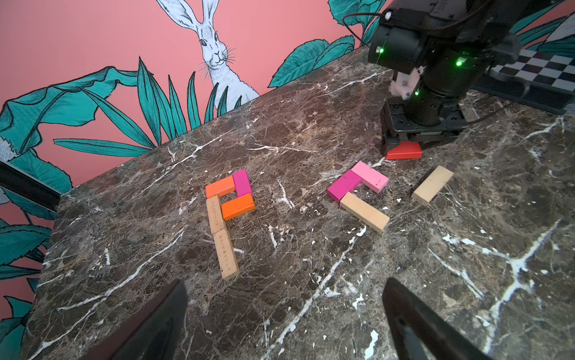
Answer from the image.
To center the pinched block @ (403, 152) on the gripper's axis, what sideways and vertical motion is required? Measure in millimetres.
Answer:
Right 228 mm; down 49 mm.
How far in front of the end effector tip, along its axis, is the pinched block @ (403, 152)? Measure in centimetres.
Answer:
Around 29.4 cm.
